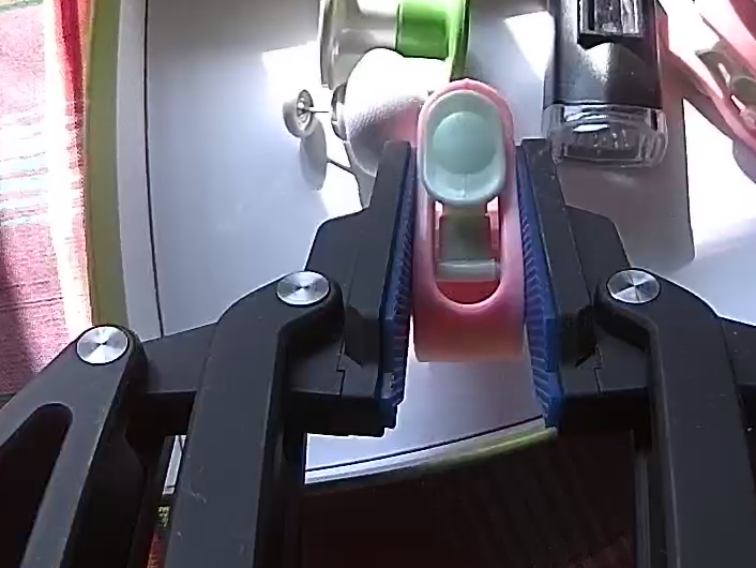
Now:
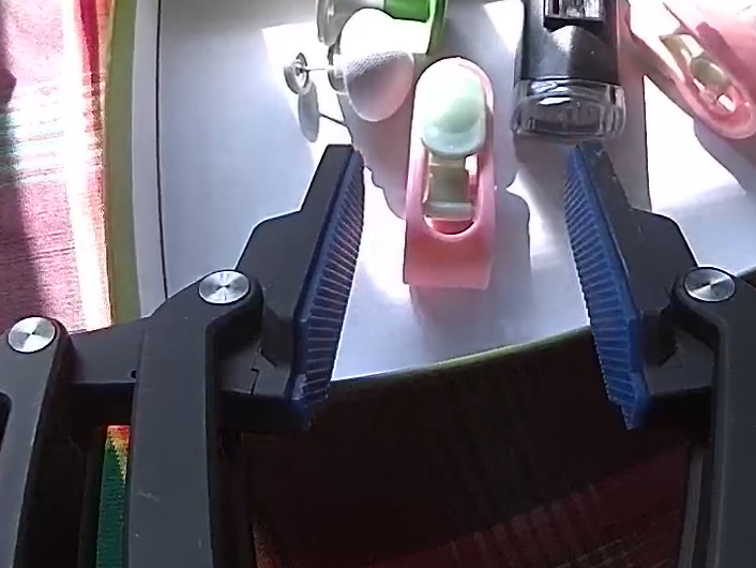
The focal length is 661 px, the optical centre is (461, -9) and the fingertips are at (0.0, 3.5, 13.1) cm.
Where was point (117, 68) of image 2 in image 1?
[99, 95]
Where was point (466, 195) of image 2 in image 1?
[488, 250]
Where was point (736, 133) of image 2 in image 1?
out of view
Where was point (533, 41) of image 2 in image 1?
[566, 60]
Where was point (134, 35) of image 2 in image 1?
[117, 59]
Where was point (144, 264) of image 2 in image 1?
[135, 315]
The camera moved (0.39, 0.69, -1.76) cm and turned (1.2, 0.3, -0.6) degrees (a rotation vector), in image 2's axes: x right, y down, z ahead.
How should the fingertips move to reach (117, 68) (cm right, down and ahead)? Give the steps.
Same point in image 1: (99, 95)
Lens distortion: too large to triangulate
Estimated depth ≈ 12.4 cm
Right of the camera ≈ -7.2 cm
Down from the camera ≈ 1.6 cm
From the fingertips = (right, down, depth) - fingertips = (-7.2, 1.6, 12.4) - (0.0, 3.5, 13.1) = (-7.2, -1.9, -0.7) cm
Between the fingers? no
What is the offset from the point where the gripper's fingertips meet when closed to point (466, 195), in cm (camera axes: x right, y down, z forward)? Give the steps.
Same point in image 1: (488, 250)
Lens distortion: small
Without the rotation = (488, 250) rotated by (-1.2, -0.3, 0.6) degrees = (482, 266)
Parallax in y = 266 - 195 = 71 px
Pixels from centre = 266 - (-9) = 275 px
Depth = (focal length * move down - pixels from centre * move ahead) / parallax = (661 * 0.69 - 275 * (-1.76)) / 71 = (456.09 - (-484)) / 71 = 940.09 / 71 = 13.2 cm
Right of the camera = (x - centre x) * depth / focal length = (466 - 461) * 13.2 / 661 = 0.1 cm
Down from the camera = (y - centre y) * depth / focal length = (195 - (-9)) * 13.2 / 661 = 4.1 cm
From the fingertips = (right, down, depth) - fingertips = (0.1, 4.1, 13.2) - (0.0, 3.5, 13.1) = (0.1, 0.6, 0.1) cm
Between the fingers? yes
